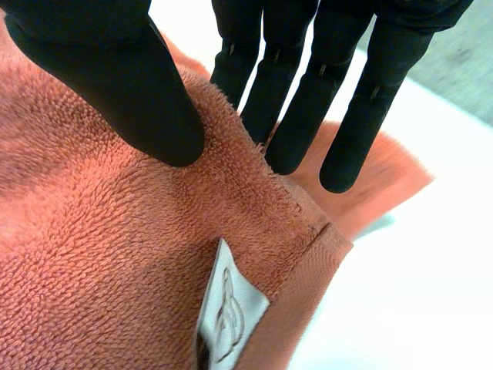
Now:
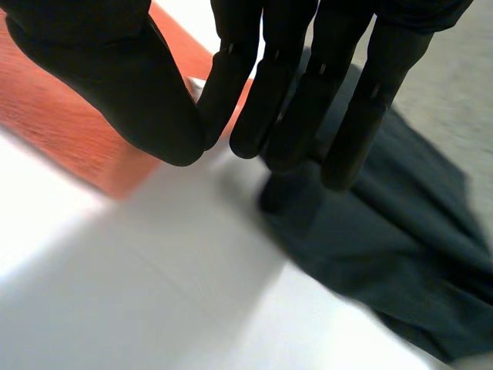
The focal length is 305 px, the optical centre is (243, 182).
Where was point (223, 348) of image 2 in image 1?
out of view
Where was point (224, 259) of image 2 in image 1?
out of view
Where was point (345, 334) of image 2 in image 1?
out of view
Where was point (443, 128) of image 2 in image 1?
out of view
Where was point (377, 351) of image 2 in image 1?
out of view
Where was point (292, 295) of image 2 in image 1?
out of view
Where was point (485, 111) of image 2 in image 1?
out of view
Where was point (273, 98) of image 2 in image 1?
moved
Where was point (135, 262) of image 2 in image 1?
out of view
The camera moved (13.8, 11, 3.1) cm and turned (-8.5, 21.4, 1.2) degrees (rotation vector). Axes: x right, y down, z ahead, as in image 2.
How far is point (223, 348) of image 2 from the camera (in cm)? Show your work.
Match in image 1: out of view, so can't triangulate
Depth by eye ≈ 12.9 cm
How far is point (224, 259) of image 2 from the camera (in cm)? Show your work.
Match in image 1: out of view, so can't triangulate
Depth by eye ≈ 15.9 cm
